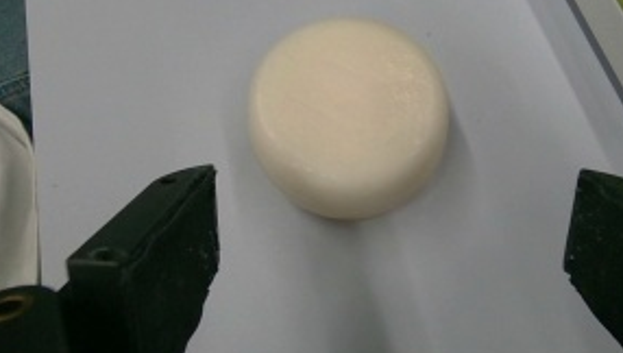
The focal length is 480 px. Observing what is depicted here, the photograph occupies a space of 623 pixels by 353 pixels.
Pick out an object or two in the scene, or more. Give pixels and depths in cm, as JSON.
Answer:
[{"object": "soap bar", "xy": [349, 116], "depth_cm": 14.0}]

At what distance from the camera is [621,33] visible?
161 mm

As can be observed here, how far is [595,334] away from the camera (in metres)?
0.150

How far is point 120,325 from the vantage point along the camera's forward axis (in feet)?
0.213

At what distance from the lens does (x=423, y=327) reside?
155mm

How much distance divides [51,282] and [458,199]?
14.4 cm

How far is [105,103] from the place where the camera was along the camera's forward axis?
0.190 m

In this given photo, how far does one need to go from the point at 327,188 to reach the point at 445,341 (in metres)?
0.064

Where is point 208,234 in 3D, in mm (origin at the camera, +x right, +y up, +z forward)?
(-18, -10, 87)

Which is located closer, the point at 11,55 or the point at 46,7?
the point at 46,7

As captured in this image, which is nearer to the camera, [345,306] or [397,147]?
[397,147]

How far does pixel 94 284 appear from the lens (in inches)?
2.54

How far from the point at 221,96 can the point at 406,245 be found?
91mm

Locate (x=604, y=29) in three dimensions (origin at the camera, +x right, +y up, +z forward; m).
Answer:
(0.111, 0.056, 0.169)

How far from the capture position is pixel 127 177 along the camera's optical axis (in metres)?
0.179

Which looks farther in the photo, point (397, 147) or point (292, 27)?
point (292, 27)

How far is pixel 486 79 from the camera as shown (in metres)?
0.182
